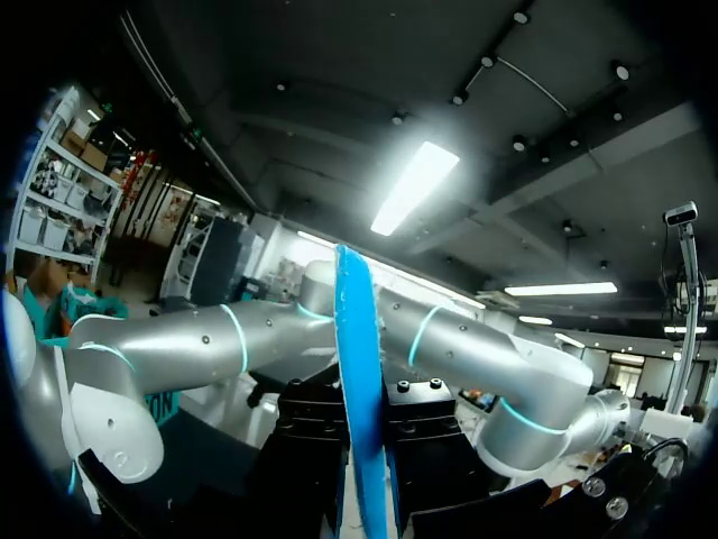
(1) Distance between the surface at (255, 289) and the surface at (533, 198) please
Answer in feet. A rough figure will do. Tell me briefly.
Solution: approx 8 feet
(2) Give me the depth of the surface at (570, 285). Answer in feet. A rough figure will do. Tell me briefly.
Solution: 8 feet.
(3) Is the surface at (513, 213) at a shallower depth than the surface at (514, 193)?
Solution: nope
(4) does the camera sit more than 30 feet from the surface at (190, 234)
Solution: nope
